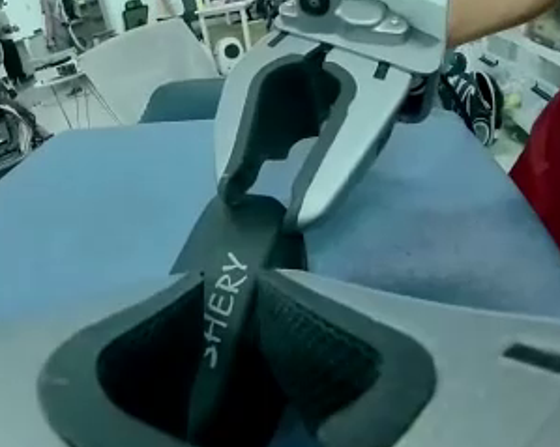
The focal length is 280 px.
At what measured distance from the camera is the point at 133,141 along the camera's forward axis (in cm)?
34.8

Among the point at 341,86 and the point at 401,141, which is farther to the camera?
the point at 401,141

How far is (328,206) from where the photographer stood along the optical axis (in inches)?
5.10

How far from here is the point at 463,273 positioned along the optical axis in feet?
0.627

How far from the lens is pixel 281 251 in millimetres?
134

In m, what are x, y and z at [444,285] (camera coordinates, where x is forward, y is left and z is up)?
(0.188, -0.109, -0.045)

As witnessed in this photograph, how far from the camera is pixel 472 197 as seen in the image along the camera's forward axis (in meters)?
0.233

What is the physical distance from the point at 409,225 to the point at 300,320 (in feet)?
0.556

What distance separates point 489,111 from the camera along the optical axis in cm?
137.7

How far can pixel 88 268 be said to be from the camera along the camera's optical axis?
0.211 m

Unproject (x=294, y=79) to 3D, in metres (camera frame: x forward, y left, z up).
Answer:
(0.157, -0.011, 0.086)

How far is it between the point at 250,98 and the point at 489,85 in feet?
5.942

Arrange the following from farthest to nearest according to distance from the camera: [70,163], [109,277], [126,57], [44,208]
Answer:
[126,57] → [70,163] → [44,208] → [109,277]

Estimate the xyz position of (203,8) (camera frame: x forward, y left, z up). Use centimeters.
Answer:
(248.1, 82.2, 239.6)

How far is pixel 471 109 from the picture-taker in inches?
54.64

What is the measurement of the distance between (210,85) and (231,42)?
3044 mm

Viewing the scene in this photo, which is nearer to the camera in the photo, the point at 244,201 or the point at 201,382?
the point at 201,382

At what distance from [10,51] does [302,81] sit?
207.69 inches

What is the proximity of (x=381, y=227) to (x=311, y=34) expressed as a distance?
0.153m

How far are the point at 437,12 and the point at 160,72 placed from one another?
2.486 feet

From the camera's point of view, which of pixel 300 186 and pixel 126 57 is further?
pixel 126 57

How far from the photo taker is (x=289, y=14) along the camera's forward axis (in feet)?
0.490

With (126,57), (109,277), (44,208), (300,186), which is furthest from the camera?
(126,57)
